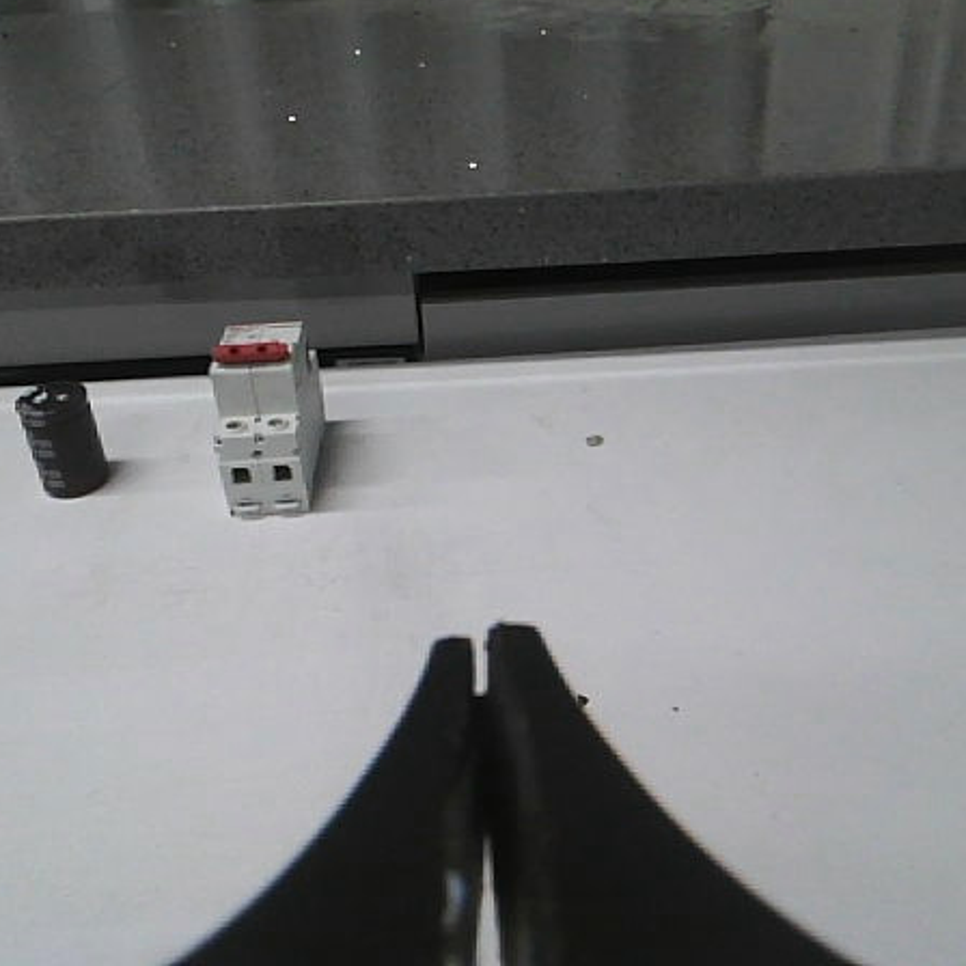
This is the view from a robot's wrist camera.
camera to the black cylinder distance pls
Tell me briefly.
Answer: I'd say 46 centimetres.
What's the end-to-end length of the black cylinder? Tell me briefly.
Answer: Estimated 5 centimetres.
